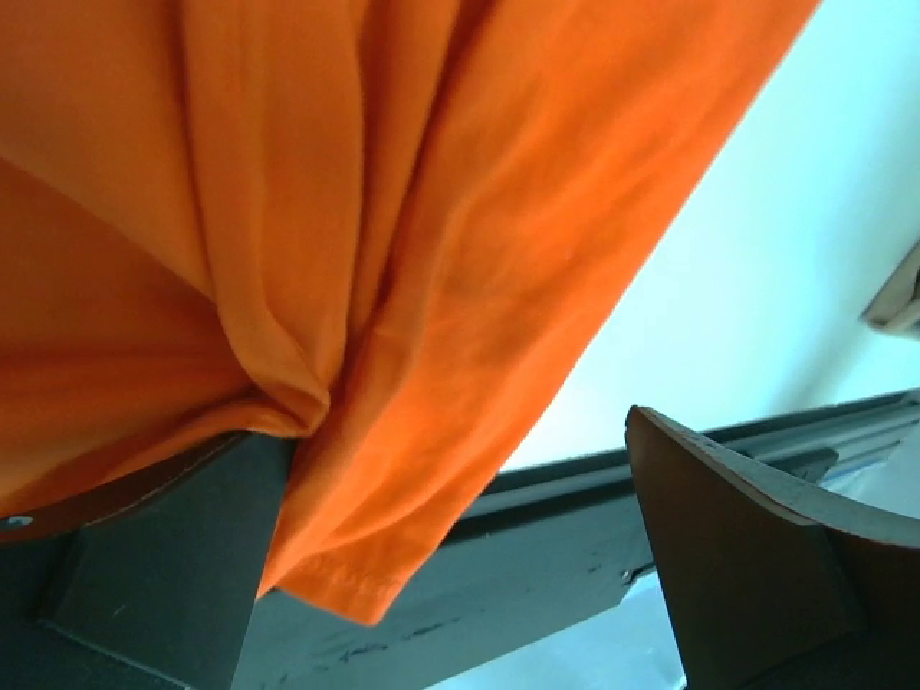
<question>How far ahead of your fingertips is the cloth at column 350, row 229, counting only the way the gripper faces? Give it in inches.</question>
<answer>Around 0.7 in forward.</answer>
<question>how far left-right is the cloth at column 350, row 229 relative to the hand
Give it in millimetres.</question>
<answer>Roughly 22 mm left.</answer>
